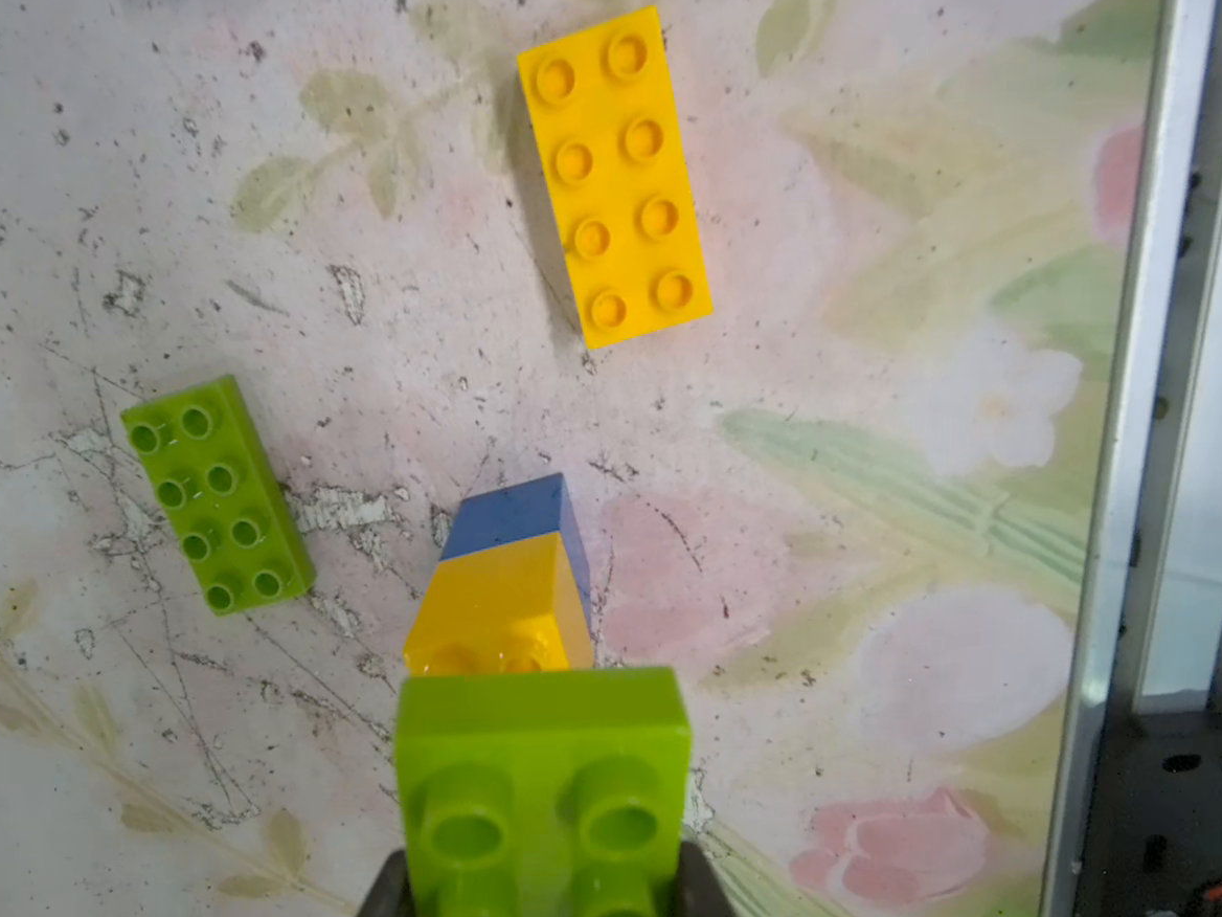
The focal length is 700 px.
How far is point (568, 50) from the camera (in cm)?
15.5
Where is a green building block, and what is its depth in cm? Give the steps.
Location: (539, 762)
Edge pixels: (413, 891), (672, 880)
Size in the image = √((672 − 413)² + (891 − 880)²) = 259 px
Physical size ≈ 3.0 cm
Distance = focal length × physical size ÷ size in the image = 700 × 3.0 ÷ 259 = 8.1 cm
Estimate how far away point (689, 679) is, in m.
0.230
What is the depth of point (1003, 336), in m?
0.189
